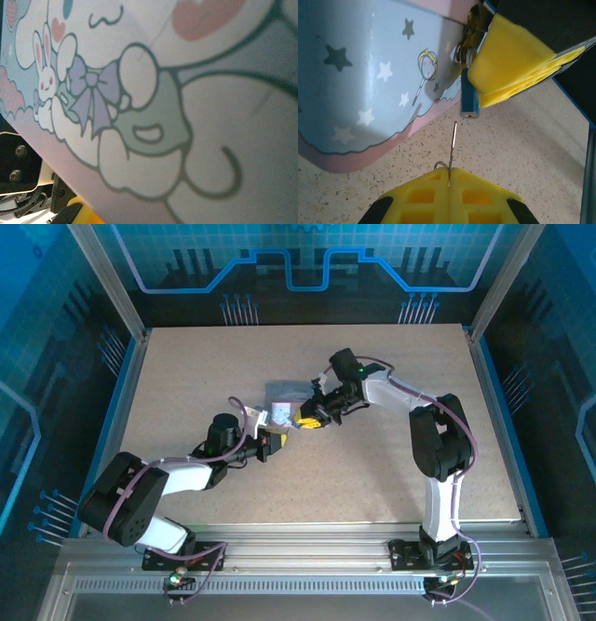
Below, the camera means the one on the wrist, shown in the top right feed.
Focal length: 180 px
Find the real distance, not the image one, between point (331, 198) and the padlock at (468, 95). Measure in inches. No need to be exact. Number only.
5
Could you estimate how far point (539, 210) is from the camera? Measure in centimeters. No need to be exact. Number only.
24
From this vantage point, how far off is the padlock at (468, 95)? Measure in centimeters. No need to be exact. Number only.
10
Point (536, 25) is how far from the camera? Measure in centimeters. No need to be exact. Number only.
9
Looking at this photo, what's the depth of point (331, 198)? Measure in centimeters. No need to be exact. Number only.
13
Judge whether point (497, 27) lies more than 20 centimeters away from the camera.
Nope
